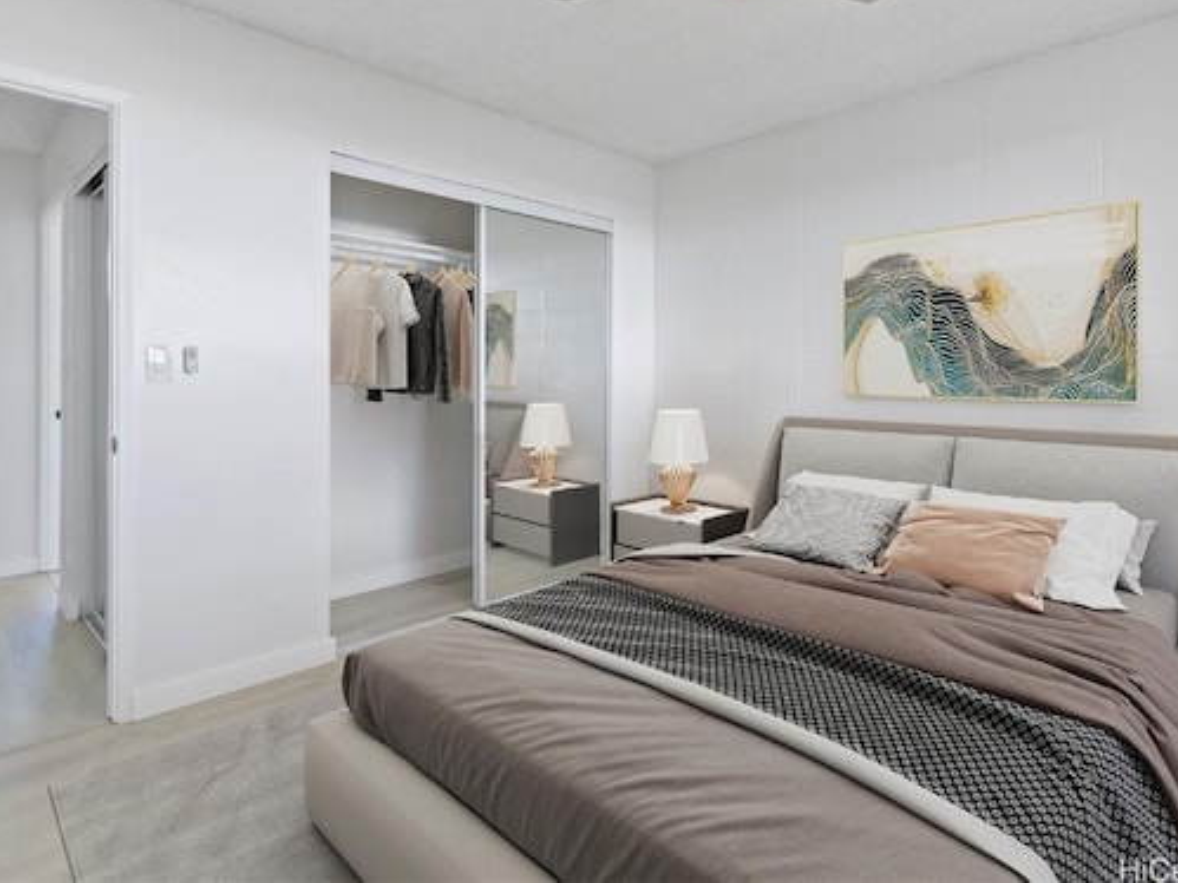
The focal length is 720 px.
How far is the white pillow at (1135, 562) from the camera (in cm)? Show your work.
Endpoints: (1144, 518), (1130, 594)
Actual size ≈ 26.3 cm
Size in pixels = √((1144 - 1130)² + (594 - 518)²) = 77 px
Distance from the camera = focal length × actual size / size in pixels = 720 × 26.3 / 77 = 245.9 cm
